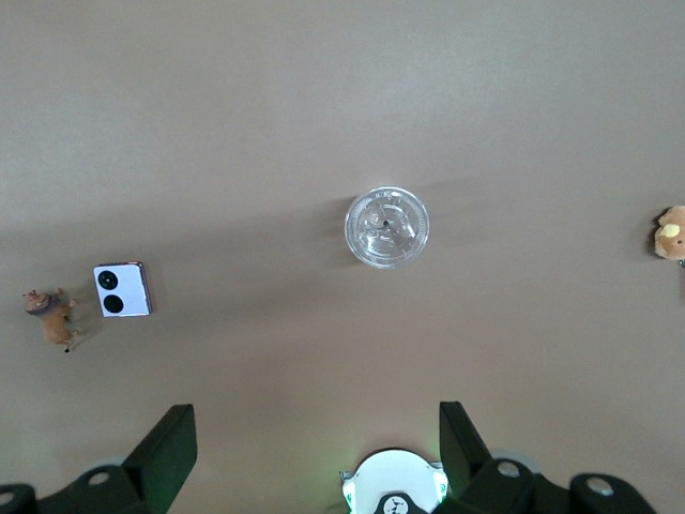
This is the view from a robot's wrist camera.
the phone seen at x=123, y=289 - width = 7.9 centimeters.
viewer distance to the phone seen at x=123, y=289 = 64.1 centimeters.
